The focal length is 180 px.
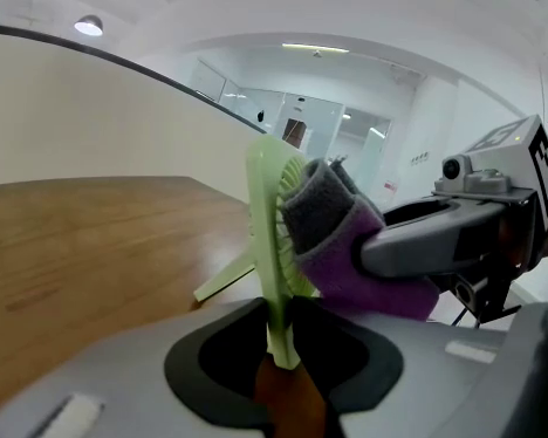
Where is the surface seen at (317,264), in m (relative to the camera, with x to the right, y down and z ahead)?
(0.023, 0.024, 0.092)

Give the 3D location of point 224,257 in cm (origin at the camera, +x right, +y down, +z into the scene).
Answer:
(-6.7, 5.1, 23.0)

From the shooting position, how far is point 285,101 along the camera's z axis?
3.296 m

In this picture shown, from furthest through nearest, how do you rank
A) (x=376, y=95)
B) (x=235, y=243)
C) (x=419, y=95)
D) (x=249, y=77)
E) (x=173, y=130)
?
1. (x=249, y=77)
2. (x=376, y=95)
3. (x=419, y=95)
4. (x=173, y=130)
5. (x=235, y=243)

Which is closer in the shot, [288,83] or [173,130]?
[173,130]

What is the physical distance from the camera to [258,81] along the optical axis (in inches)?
129.25

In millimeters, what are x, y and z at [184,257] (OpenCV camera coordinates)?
(-109, 47, 202)

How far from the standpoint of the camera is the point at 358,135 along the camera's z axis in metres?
3.160

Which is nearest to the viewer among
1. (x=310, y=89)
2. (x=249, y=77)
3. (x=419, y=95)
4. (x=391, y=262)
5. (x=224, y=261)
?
(x=391, y=262)

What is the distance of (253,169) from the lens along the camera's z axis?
99 millimetres

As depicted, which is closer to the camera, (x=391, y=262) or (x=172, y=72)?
(x=391, y=262)

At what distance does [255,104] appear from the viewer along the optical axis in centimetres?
354.6

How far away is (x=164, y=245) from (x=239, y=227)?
0.476ft

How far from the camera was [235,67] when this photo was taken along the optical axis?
312.1cm

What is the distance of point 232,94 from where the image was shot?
3544 millimetres

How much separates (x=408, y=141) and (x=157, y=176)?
3190 millimetres

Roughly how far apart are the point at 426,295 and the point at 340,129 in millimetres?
3943

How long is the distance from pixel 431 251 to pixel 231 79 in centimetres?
455.8

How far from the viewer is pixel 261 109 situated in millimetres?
3524

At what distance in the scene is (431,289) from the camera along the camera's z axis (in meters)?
0.082

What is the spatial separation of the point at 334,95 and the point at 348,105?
0.347 metres

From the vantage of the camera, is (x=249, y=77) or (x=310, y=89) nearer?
(x=310, y=89)

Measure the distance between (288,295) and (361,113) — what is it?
151.32 inches
